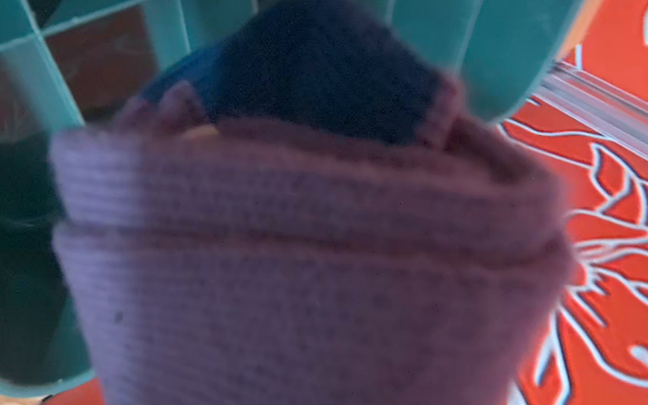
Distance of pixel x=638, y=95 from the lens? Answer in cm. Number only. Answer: 51.7
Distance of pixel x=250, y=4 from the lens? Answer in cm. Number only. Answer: 11.7
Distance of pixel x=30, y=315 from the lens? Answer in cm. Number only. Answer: 15.2
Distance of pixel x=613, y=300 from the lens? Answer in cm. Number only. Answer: 41.0
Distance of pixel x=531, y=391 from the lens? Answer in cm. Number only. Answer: 36.1
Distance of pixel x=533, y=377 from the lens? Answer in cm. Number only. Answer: 36.8
